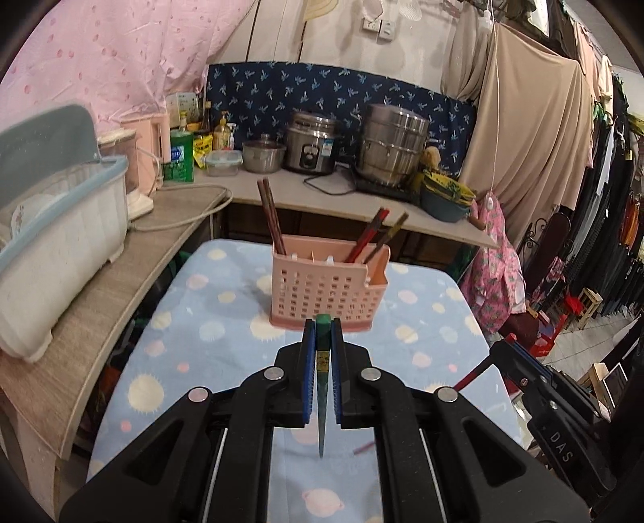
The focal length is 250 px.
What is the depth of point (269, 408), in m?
0.063
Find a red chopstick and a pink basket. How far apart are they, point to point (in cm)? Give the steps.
Red chopstick: at (367, 235), depth ~ 37.9 cm
Pink basket: at (307, 287), depth ~ 36.4 cm
Difference across the image ~ 12.2 cm
Depth difference = 37.9 - 36.4 = 1.5 cm
Distance = sqrt(difference across the image**2 + depth difference**2) = sqrt(12.2**2 + 1.5**2) = 12.3 cm
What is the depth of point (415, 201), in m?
0.976
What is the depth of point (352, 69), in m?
0.934
